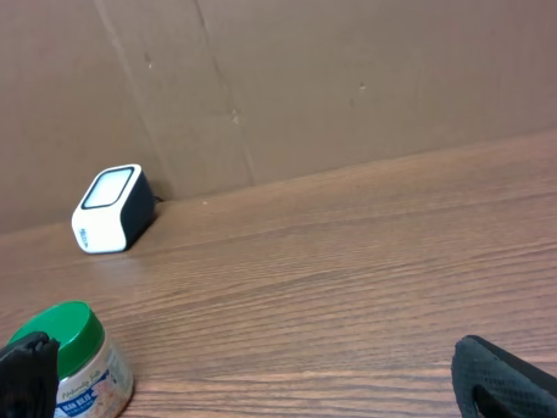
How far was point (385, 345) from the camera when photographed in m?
0.307

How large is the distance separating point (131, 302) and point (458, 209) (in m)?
0.382

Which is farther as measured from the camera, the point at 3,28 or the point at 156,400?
the point at 3,28

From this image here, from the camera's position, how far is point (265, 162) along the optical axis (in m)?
0.635

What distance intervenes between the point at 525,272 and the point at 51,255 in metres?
0.637

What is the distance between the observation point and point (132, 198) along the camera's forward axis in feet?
1.869

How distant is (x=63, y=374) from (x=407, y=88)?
1.698 feet

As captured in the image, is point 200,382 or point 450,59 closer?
point 200,382

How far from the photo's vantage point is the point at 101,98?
620mm

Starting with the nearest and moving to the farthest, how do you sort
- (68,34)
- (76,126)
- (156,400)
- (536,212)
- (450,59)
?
(156,400), (536,212), (450,59), (68,34), (76,126)

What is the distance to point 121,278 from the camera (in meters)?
0.496

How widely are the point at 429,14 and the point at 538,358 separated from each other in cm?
42.0

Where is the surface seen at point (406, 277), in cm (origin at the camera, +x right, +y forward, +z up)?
(11.7, 36.7, -6.3)

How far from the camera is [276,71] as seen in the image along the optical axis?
0.563 meters

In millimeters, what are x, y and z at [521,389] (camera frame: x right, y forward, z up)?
(44, 72, -33)

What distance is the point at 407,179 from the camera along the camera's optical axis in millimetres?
530

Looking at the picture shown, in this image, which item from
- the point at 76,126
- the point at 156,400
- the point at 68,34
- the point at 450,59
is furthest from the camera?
the point at 76,126

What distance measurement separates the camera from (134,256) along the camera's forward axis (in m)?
0.540

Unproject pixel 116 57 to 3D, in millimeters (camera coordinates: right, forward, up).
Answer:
(-243, 583, 227)

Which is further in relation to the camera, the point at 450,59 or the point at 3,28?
the point at 3,28

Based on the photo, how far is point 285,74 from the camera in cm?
56.4

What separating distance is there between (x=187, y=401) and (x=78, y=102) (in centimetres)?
52.4

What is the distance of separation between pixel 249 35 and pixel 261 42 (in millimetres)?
19
